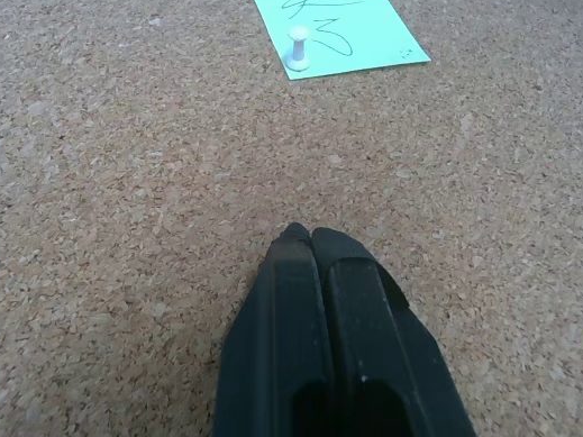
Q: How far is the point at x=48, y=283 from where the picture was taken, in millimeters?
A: 95 millimeters
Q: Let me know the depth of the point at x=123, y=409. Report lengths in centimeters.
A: 8.3 centimeters
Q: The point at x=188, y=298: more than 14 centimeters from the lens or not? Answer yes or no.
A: no
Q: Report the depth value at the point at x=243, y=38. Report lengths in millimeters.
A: 151 millimeters
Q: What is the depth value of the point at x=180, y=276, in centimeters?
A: 9.9 centimeters
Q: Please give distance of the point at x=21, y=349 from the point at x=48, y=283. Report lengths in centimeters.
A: 1.5 centimeters
